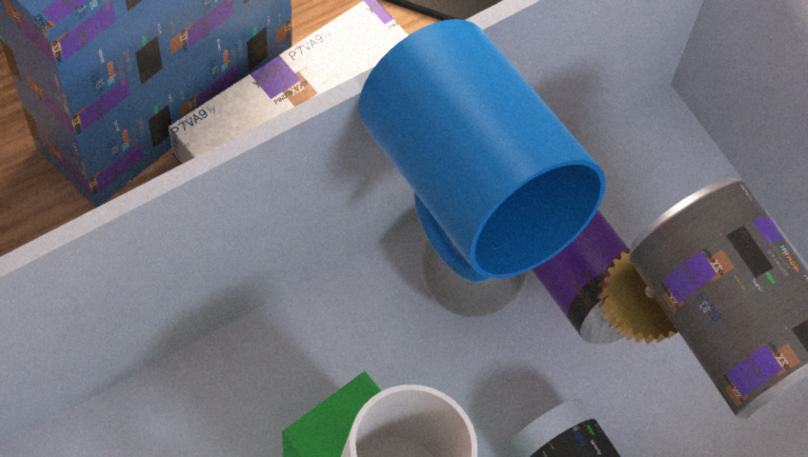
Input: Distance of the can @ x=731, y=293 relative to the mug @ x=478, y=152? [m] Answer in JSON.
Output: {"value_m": 0.151}
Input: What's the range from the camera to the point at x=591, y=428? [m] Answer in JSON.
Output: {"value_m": 0.993}
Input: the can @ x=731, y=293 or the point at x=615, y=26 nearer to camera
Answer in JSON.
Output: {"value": "can @ x=731, y=293"}
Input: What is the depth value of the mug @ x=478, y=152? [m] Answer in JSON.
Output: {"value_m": 0.831}
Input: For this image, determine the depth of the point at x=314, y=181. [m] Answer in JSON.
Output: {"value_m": 0.950}
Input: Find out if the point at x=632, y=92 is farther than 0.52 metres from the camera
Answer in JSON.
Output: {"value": true}
